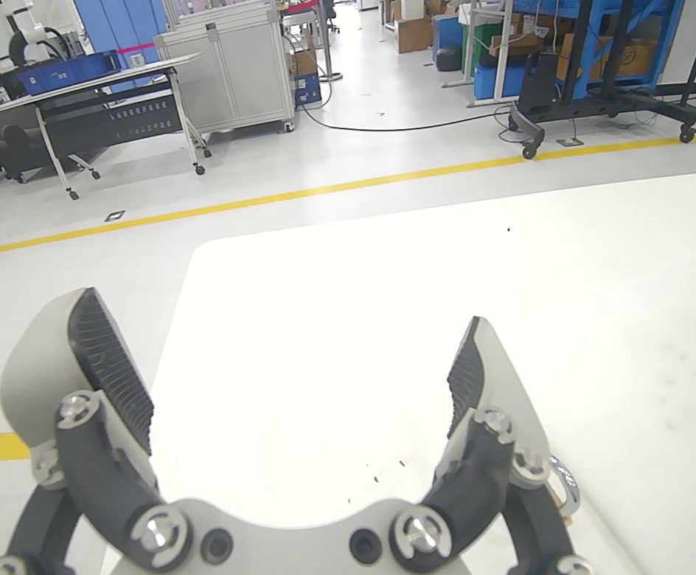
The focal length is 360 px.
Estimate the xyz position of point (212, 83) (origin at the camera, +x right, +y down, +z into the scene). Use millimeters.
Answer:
(-1063, -1617, 2701)

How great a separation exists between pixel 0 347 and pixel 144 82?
1.97 meters

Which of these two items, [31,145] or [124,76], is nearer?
[124,76]

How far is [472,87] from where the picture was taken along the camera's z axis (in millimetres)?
3529

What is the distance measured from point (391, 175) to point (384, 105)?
4.845 feet

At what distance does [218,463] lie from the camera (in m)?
0.27

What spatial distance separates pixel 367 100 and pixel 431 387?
377.2 centimetres

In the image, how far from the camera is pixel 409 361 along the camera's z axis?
333mm

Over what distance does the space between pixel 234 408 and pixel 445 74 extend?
4.54 m

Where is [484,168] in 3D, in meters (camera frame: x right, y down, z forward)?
(0.790, -0.689, 2.185)

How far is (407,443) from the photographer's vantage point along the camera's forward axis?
0.913 feet

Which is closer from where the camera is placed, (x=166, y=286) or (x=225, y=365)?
(x=225, y=365)

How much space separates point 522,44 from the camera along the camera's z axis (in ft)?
9.31

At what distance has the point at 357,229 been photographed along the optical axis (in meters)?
0.49

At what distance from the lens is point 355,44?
5471mm

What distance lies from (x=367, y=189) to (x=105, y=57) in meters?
1.95

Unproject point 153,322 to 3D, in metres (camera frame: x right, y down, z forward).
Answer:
(-0.807, 0.146, 1.371)

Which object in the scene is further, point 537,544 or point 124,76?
point 124,76

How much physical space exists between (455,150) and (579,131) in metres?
0.79

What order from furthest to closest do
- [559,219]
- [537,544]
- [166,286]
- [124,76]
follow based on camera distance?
[124,76]
[166,286]
[559,219]
[537,544]

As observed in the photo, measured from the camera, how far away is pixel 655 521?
0.23 meters

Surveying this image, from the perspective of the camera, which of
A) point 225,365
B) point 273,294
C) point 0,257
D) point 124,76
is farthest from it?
point 124,76

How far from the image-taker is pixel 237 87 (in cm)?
277.9
